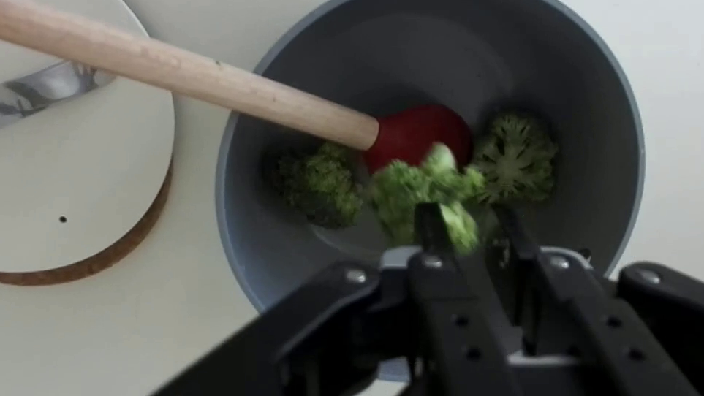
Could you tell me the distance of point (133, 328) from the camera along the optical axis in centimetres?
39.4

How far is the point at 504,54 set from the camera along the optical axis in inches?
12.82

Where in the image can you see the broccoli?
[406,197]

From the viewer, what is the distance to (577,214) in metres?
0.307

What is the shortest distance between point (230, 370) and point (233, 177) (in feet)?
0.550

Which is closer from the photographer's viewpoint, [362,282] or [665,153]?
[362,282]

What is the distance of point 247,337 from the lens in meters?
0.101

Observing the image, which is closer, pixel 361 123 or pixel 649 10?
pixel 361 123

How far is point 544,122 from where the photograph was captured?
333mm

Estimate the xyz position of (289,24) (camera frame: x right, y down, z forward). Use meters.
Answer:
(-0.038, -0.108, 0.330)

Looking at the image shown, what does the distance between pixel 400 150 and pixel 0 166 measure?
244 millimetres

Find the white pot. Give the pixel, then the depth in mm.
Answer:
(589, 100), 276 mm

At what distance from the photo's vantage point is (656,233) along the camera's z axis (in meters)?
0.411

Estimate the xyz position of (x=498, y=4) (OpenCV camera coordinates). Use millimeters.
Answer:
(71, -94, 256)

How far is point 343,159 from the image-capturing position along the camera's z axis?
0.306 meters

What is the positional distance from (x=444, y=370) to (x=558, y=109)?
0.884ft

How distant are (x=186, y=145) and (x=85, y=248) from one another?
9.3 cm

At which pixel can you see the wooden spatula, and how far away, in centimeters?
(186,72), 18.8 centimeters

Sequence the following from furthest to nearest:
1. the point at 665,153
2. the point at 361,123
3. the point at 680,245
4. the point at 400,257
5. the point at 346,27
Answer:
the point at 680,245 > the point at 665,153 > the point at 346,27 > the point at 361,123 > the point at 400,257

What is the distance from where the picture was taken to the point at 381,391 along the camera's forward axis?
43.3cm
